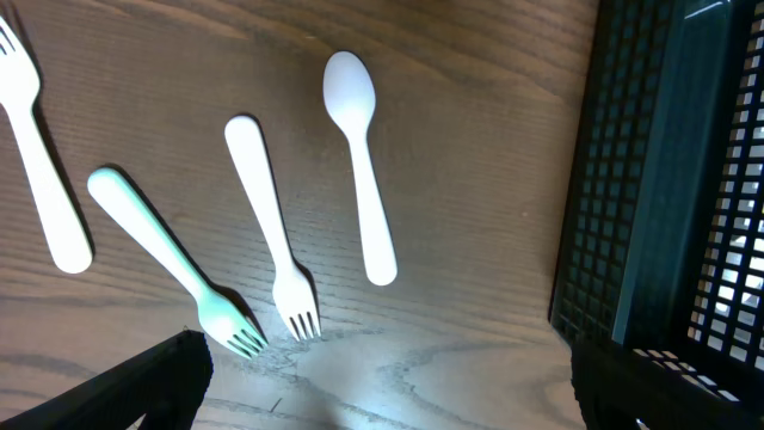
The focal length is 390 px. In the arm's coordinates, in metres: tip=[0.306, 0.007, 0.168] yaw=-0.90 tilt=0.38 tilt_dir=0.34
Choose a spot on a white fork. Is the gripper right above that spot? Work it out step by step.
White fork: pixel (293, 292)
Spot straight below the gripper: (350, 239)
Gap right in the image ≈ -0.040 m
Gap up in the image ≈ -0.036 m
Image right, in the arm's axes = (cos(yaw), sin(yaw)) = (cos(-0.90), sin(-0.90)) = (0.622, -0.783)
Image up, in the arm's axes = (-sin(yaw), cos(yaw)) = (0.783, 0.622)
Move = gap right × image right + gap up × image up = -0.040 × (0.622, -0.783) + (-0.036) × (0.783, 0.622) = (-0.053, 0.009) m
New position = tip + move = (0.306, 0.007) + (-0.053, 0.009) = (0.253, 0.016) m
Length of the move = √((-0.053)² + 0.009²) = 0.054 m
Lined up (within 0.02 m)? 0.054 ≥ 0.02, so no
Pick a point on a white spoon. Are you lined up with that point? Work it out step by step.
White spoon: pixel (349, 88)
Spot straight below the gripper: (350, 239)
Gap right in the image ≈ -0.002 m
Gap up in the image ≈ 0.102 m
Image right, in the arm's axes = (cos(yaw), sin(yaw)) = (cos(-0.90), sin(-0.90)) = (0.622, -0.783)
Image up, in the arm's axes = (-sin(yaw), cos(yaw)) = (0.783, 0.622)
Move = gap right × image right + gap up × image up = -0.002 × (0.622, -0.783) + 0.102 × (0.783, 0.622) = (0.079, 0.065) m
New position = tip + move = (0.306, 0.007) + (0.079, 0.065) = (0.385, 0.072) m
Length of the move = √(0.079² + 0.065²) = 0.102 m
Lined up (within 0.02 m)? 0.102 ≥ 0.02, so no
